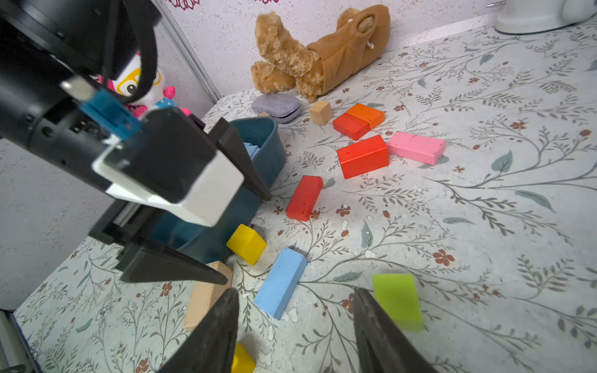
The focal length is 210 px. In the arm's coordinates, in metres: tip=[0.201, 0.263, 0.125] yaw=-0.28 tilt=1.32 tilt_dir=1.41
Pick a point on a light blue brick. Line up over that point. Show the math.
Light blue brick: at (276, 290)
Where the gripper would land: (356, 354)
Gap right in the picture ~ -0.064 m
Gap up in the picture ~ 0.049 m
Picture right, in the arm's axes = (cos(yaw), sin(yaw)) = (cos(-0.28), sin(-0.28)) = (0.961, -0.276)
Picture up, in the arm's axes = (-sin(yaw), cos(yaw)) = (0.276, 0.961)
Move = gap right * picture right + gap up * picture up = -0.064 * (0.961, -0.276) + 0.049 * (0.276, 0.961) = (-0.048, 0.065) m
Goal = tip + move = (0.201, 0.263) + (-0.048, 0.065) = (0.153, 0.328) m
Length of the move = sqrt((-0.048)**2 + 0.065**2) = 0.081 m
Lined up before the move (within 0.02 m)? 0.081 >= 0.02, so no
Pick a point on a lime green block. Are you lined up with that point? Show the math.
Lime green block: at (395, 288)
Where the gripper would land: (356, 354)
Gap right in the picture ~ 0.042 m
Gap up in the picture ~ 0.031 m
Picture right, in the arm's axes = (cos(yaw), sin(yaw)) = (cos(-0.28), sin(-0.28)) = (0.961, -0.276)
Picture up, in the arm's axes = (-sin(yaw), cos(yaw)) = (0.276, 0.961)
Move = gap right * picture right + gap up * picture up = 0.042 * (0.961, -0.276) + 0.031 * (0.276, 0.961) = (0.049, 0.018) m
Goal = tip + move = (0.201, 0.263) + (0.049, 0.018) = (0.250, 0.281) m
Length of the move = sqrt(0.049**2 + 0.018**2) = 0.052 m
Lined up (within 0.02 m)? 0.052 >= 0.02, so no
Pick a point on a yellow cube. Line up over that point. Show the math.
Yellow cube: at (245, 242)
Where the gripper would land: (356, 354)
Gap right in the picture ~ -0.100 m
Gap up in the picture ~ 0.098 m
Picture right, in the arm's axes = (cos(yaw), sin(yaw)) = (cos(-0.28), sin(-0.28)) = (0.961, -0.276)
Picture up, in the arm's axes = (-sin(yaw), cos(yaw)) = (0.276, 0.961)
Move = gap right * picture right + gap up * picture up = -0.100 * (0.961, -0.276) + 0.098 * (0.276, 0.961) = (-0.069, 0.122) m
Goal = tip + move = (0.201, 0.263) + (-0.069, 0.122) = (0.132, 0.385) m
Length of the move = sqrt((-0.069)**2 + 0.122**2) = 0.140 m
Lined up before the move (within 0.02 m)? 0.140 >= 0.02, so no
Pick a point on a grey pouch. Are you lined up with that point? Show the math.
Grey pouch: at (280, 105)
Where the gripper would land: (356, 354)
Gap right in the picture ~ -0.065 m
Gap up in the picture ~ 0.384 m
Picture right, in the arm's axes = (cos(yaw), sin(yaw)) = (cos(-0.28), sin(-0.28)) = (0.961, -0.276)
Picture up, in the arm's axes = (-sin(yaw), cos(yaw)) = (0.276, 0.961)
Move = gap right * picture right + gap up * picture up = -0.065 * (0.961, -0.276) + 0.384 * (0.276, 0.961) = (0.044, 0.387) m
Goal = tip + move = (0.201, 0.263) + (0.044, 0.387) = (0.245, 0.650) m
Length of the move = sqrt(0.044**2 + 0.387**2) = 0.389 m
Lined up (within 0.02 m)? 0.389 >= 0.02, so no
